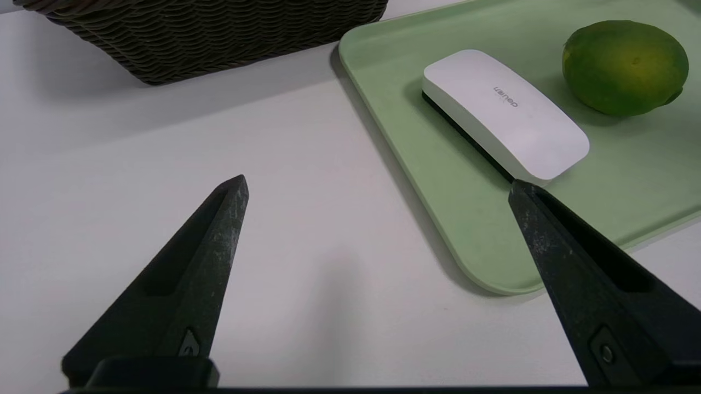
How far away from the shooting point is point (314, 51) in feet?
1.09

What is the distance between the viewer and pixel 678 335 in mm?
63

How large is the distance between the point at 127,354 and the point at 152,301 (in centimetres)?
1.2

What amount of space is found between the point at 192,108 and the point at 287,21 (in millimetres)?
108

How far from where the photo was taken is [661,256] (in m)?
0.23

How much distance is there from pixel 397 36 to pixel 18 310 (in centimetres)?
35.7

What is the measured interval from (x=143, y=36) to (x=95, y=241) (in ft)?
0.49

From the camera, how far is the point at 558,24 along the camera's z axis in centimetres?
35.3

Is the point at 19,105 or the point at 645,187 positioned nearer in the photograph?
the point at 645,187

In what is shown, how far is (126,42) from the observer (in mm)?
251

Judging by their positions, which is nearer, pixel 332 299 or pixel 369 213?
pixel 332 299

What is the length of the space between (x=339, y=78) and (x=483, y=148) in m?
0.14

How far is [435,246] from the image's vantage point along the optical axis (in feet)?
0.77

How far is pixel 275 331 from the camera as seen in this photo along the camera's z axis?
0.677 feet

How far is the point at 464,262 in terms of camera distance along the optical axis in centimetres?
22.0

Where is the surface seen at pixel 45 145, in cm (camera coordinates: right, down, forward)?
(-23.9, -4.2, 27.4)

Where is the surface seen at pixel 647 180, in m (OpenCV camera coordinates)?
(0.222, -0.014, 0.260)

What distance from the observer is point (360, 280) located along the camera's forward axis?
8.76 inches

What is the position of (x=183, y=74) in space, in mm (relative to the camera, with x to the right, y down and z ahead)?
(-145, -108, 305)

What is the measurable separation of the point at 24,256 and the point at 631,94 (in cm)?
43.0

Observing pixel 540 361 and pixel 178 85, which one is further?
pixel 178 85

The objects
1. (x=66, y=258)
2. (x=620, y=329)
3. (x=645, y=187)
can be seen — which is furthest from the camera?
(x=645, y=187)

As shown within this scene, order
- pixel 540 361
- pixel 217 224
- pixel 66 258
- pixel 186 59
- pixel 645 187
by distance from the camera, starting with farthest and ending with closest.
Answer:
pixel 186 59 > pixel 645 187 > pixel 66 258 > pixel 540 361 > pixel 217 224
